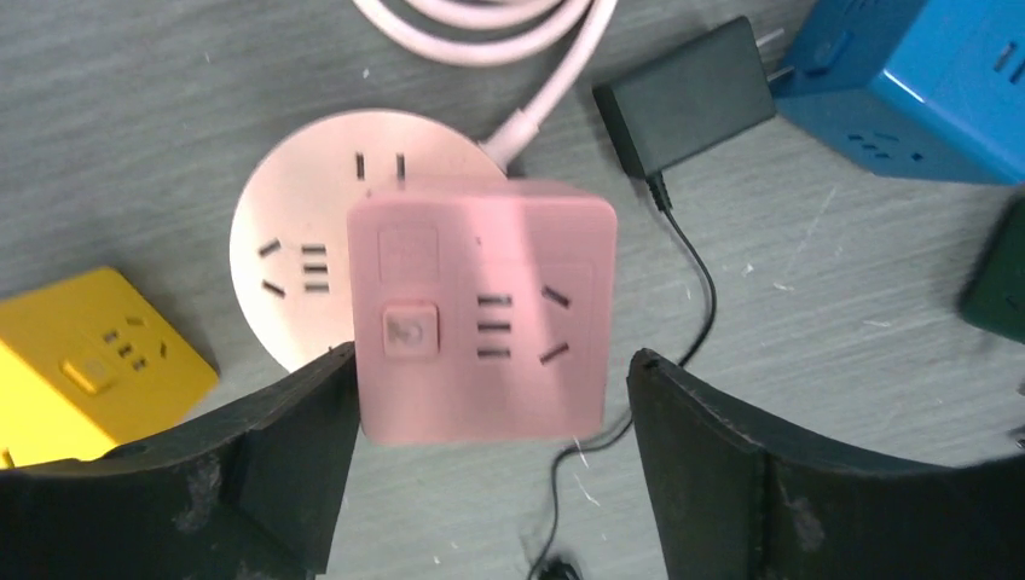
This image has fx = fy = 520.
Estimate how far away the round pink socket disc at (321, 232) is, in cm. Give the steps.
Real span: about 8.9 cm
Edge pixels: (244, 316), (428, 119)
Span in the image = sqrt((428 - 244)^2 + (316 - 119)^2) = 270 px
Depth = focal length * real span / span in the image = 520 * 8.9 / 270 = 17.1 cm
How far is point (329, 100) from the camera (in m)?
0.184
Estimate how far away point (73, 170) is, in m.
0.184
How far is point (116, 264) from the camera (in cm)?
19.4
